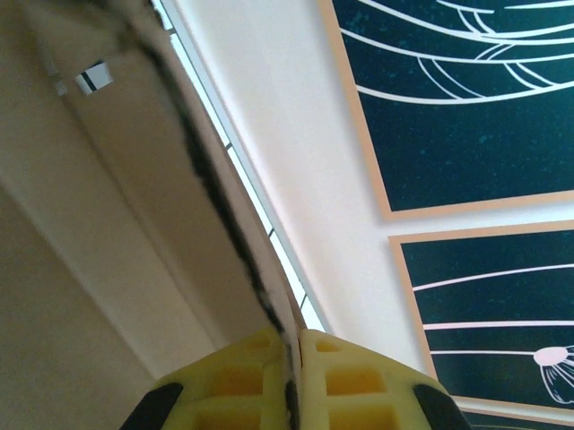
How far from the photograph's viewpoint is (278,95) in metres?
0.320

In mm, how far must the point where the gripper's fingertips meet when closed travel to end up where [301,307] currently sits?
319

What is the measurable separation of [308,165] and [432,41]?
0.150 m

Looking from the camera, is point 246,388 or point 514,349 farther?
point 514,349

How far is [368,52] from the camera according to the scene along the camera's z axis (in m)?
0.278

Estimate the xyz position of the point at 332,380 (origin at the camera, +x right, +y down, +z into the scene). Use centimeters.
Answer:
(1.0, 3.3, 7.2)

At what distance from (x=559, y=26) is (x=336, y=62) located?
150 mm

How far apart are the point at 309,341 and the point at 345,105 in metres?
0.264

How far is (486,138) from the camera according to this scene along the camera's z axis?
0.949 ft

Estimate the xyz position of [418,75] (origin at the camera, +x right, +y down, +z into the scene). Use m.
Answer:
(0.105, -0.111, 0.277)

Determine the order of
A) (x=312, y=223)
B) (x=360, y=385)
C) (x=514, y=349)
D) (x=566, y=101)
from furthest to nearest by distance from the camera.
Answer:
(x=514, y=349)
(x=312, y=223)
(x=566, y=101)
(x=360, y=385)

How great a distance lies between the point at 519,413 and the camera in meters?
0.501

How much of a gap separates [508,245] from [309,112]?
0.761 feet

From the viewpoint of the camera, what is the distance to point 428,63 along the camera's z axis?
26.9 centimetres

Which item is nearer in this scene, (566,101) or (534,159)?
(566,101)

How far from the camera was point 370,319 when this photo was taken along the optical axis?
47.2 centimetres

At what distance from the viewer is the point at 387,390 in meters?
0.063

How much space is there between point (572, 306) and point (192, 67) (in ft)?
1.433

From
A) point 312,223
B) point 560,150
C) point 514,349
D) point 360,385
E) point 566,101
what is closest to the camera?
point 360,385

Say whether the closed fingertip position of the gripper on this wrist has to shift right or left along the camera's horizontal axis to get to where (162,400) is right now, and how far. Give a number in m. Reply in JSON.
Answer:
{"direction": "left", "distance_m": 0.022}

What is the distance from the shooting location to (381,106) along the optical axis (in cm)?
30.0

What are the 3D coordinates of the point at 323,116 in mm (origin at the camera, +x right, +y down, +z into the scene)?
(34, -91, 320)

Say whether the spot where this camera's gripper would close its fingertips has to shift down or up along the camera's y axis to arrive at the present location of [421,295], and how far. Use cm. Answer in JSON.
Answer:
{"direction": "down", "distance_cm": 5.9}

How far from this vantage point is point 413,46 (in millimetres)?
266

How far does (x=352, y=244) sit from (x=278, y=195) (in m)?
0.101

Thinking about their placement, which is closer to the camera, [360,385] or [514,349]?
[360,385]

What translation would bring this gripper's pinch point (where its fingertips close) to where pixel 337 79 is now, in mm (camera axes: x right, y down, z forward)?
(43, -150, 204)
